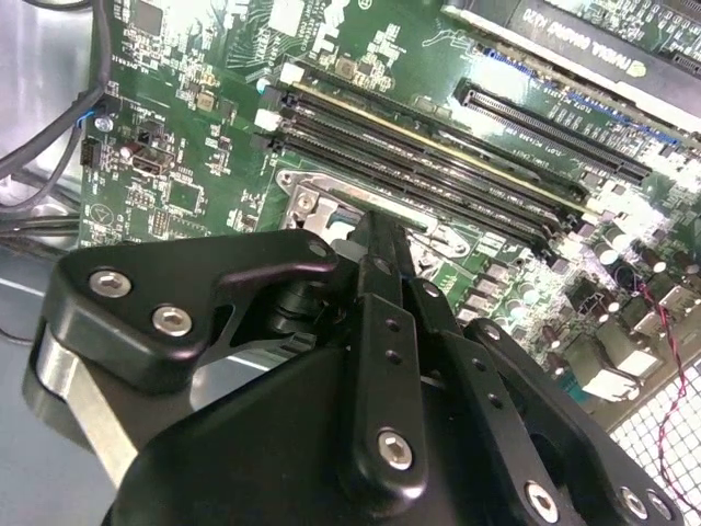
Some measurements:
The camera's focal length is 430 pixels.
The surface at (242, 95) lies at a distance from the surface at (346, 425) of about 0.17 m.
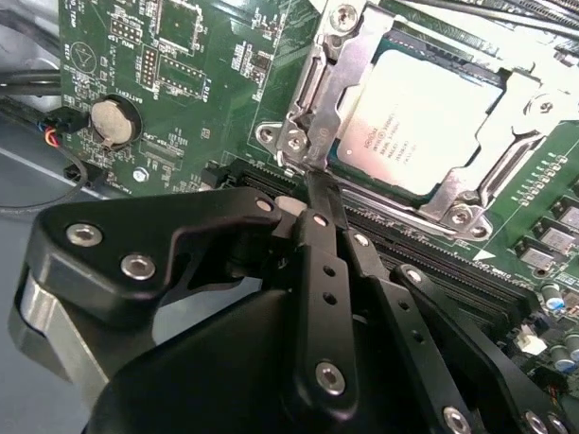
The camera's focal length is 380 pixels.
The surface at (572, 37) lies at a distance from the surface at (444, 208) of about 0.07 m.
